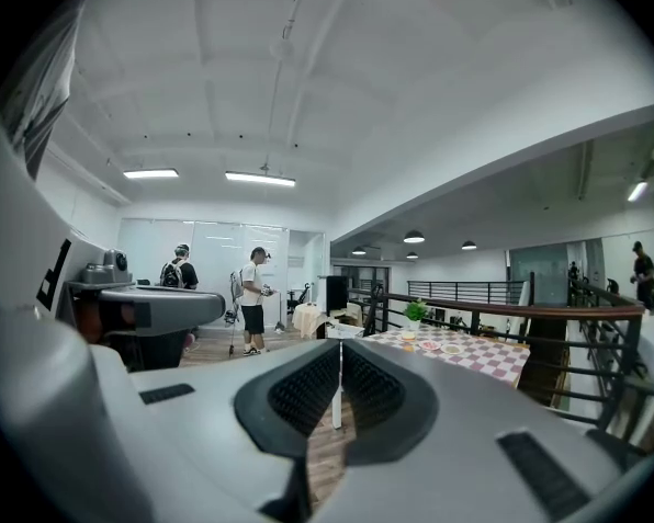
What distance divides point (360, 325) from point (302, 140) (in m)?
3.417

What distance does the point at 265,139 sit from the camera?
8.758 feet

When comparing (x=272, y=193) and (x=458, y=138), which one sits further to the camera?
(x=272, y=193)

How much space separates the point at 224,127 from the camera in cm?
225.2

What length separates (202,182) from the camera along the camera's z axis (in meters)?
3.236

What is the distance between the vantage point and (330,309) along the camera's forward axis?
1888 millimetres

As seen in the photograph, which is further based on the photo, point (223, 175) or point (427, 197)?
point (223, 175)

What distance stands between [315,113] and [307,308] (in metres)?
3.085

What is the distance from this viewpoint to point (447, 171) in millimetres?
1294

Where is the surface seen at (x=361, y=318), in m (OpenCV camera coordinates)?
(0.498, 0.838, 2.318)

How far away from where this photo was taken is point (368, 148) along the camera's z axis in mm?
2710

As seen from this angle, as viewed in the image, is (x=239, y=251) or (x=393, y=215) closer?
(x=393, y=215)

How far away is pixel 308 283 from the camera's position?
4838mm

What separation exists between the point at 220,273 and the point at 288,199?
2386 mm

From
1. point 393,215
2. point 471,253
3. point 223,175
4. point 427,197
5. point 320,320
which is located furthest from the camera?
point 471,253

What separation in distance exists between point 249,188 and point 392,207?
3270 mm

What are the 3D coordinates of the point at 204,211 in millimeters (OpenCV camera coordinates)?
(-2826, -1145, 3313)

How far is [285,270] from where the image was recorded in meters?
4.021

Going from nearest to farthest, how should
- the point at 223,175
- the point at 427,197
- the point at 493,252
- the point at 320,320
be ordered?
the point at 427,197, the point at 320,320, the point at 223,175, the point at 493,252

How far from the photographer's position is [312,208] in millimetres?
4108

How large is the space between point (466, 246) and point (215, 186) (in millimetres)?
7689

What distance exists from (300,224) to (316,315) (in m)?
2.598

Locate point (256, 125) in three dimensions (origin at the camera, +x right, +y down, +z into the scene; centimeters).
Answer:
(-128.0, -236.1, 232.8)
